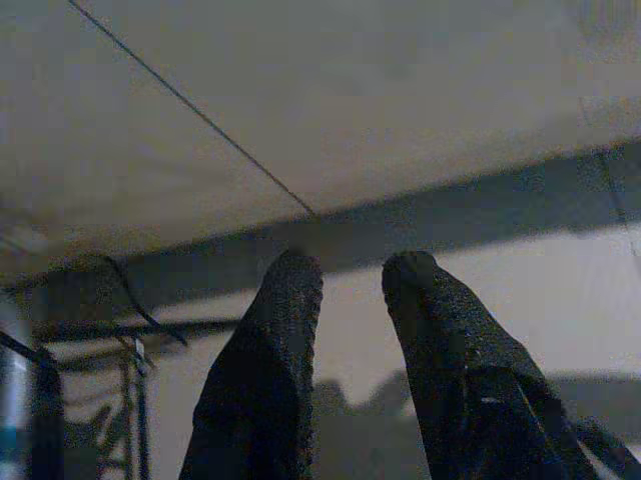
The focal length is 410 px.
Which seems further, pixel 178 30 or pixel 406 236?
pixel 406 236

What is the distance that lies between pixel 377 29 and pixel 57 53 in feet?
0.692

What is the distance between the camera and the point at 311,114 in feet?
1.245

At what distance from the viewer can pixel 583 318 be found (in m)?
0.562

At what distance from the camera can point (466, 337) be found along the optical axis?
0.214ft

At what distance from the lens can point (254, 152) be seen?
1.438 ft

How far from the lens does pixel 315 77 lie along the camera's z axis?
0.326m

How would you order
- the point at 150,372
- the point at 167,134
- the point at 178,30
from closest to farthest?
1. the point at 178,30
2. the point at 167,134
3. the point at 150,372

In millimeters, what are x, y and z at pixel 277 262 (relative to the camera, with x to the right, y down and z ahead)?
(-11, 5, 95)

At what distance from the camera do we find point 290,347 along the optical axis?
0.069 metres

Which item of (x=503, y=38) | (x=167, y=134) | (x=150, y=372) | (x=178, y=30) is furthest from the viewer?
(x=150, y=372)

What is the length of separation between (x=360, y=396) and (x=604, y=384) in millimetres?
335

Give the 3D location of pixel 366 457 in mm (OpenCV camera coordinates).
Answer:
(65, 329, 616)

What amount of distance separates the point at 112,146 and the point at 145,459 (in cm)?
60.4

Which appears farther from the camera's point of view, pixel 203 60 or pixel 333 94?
pixel 333 94

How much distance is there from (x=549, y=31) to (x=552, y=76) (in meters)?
0.073

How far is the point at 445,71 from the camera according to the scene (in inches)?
13.40

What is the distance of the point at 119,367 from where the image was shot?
0.768m

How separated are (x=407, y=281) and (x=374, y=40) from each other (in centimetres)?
25.9

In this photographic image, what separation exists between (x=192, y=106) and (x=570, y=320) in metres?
0.555

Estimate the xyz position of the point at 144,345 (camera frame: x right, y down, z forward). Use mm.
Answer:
(-336, 197, 767)

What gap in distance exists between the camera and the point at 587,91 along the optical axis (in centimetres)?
40.7

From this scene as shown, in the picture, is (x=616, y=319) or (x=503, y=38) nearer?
(x=503, y=38)
